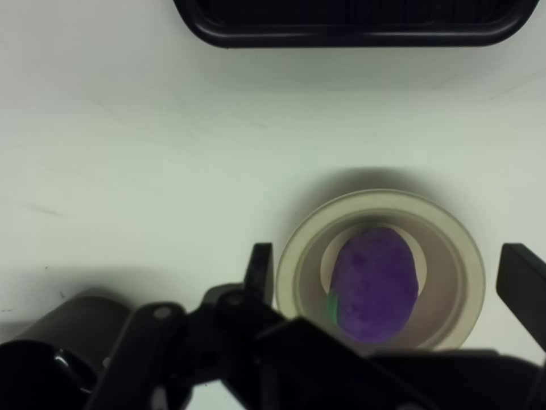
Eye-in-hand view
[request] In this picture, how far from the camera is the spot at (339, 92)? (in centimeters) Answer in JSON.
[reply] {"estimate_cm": 31.6}
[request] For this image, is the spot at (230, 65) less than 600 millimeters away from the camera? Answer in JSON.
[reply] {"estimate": true}
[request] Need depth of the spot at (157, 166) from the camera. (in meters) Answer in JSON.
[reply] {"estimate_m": 0.349}
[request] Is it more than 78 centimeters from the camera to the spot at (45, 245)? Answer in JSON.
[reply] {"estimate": false}
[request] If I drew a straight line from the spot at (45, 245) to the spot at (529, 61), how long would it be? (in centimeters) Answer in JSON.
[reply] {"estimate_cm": 42.0}
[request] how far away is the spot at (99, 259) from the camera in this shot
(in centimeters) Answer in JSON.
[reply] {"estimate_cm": 37.9}
